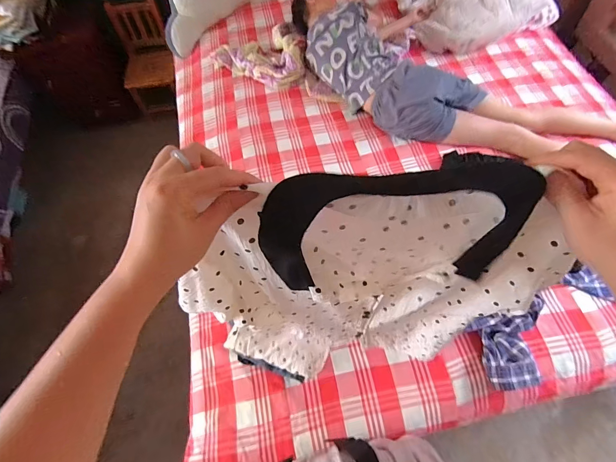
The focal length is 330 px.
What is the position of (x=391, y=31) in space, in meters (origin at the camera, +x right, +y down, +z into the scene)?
(0.362, -0.866, 1.450)

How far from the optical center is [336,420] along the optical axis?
0.837m

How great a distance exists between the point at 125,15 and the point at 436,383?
83.16 inches

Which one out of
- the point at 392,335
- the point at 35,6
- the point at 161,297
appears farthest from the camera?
the point at 35,6

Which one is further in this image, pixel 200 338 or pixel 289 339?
pixel 200 338

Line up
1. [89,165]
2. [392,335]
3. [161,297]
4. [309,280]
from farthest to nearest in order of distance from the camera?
[89,165] > [392,335] > [309,280] > [161,297]

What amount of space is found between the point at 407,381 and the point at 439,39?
136.2 centimetres

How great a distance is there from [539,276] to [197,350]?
90.7 cm

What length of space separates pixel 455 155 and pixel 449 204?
99.4cm

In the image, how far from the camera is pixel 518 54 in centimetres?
139.8

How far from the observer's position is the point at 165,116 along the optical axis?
2045 millimetres

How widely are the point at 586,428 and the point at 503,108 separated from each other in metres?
1.231

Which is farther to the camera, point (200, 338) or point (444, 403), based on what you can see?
point (200, 338)

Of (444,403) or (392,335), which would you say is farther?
(444,403)

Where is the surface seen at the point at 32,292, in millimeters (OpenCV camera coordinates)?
(-1335, 296, 1619)

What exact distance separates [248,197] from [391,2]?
1.744m

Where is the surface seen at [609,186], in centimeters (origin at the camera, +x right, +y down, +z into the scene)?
(23.6, -3.5, 26.2)

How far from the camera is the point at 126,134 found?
194.8cm

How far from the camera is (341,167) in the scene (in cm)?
121.4

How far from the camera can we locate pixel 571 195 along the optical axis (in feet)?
0.913

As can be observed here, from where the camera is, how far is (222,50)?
4.925 feet

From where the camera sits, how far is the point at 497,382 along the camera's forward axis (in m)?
0.824

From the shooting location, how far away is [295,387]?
0.873 metres
